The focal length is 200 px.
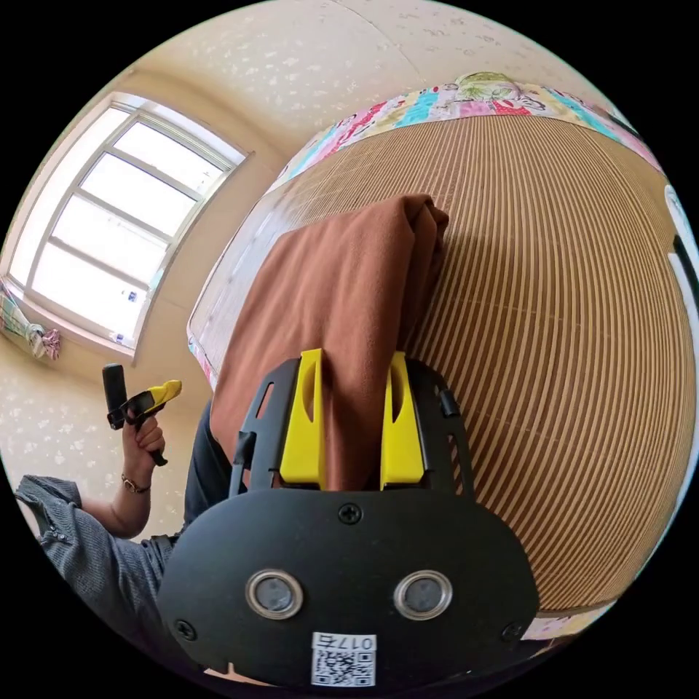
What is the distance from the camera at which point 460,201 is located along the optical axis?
0.629ft

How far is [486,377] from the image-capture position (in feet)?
0.46

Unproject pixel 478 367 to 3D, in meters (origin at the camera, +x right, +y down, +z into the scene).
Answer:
(0.103, 0.006, 0.146)

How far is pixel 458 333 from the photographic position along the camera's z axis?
0.16 meters

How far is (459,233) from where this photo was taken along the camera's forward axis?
0.18m

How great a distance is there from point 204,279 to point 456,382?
71.48 inches

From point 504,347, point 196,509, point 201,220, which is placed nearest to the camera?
point 504,347

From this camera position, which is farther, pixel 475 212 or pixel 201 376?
pixel 201 376

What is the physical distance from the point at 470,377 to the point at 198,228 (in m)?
1.91

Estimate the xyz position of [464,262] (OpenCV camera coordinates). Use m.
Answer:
(0.115, -0.097, 0.174)

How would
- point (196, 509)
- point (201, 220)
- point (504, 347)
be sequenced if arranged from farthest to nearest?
point (201, 220), point (196, 509), point (504, 347)

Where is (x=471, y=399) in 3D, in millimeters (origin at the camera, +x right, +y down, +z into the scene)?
(95, 31, 143)

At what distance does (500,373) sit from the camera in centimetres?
13.4

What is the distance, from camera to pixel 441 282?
18.5 centimetres

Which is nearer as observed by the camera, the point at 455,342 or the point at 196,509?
the point at 455,342

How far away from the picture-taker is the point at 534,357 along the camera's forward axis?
4.71 inches

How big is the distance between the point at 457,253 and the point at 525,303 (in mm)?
88

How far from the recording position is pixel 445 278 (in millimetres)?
183

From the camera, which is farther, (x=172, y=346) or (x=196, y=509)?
(x=172, y=346)

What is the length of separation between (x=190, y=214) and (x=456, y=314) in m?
2.06

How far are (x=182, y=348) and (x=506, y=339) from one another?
1.93m

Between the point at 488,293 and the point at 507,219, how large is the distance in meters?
0.11

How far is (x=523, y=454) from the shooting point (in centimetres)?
10.6
